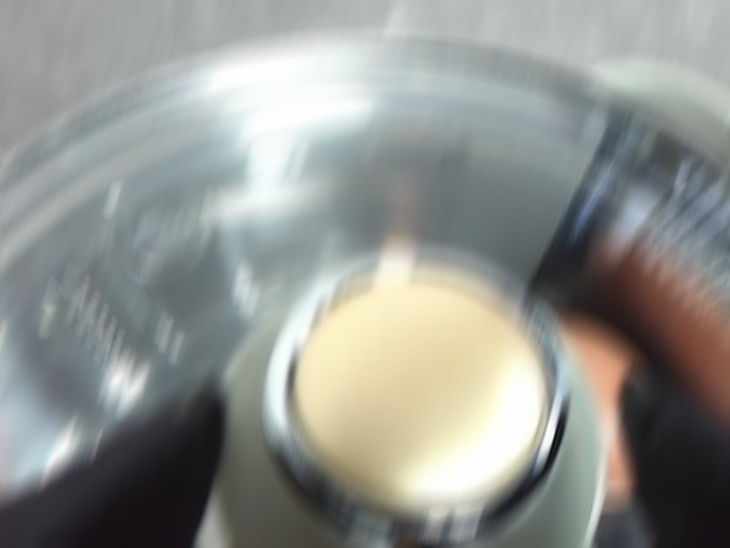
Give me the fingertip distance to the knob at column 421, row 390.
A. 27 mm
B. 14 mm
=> B. 14 mm
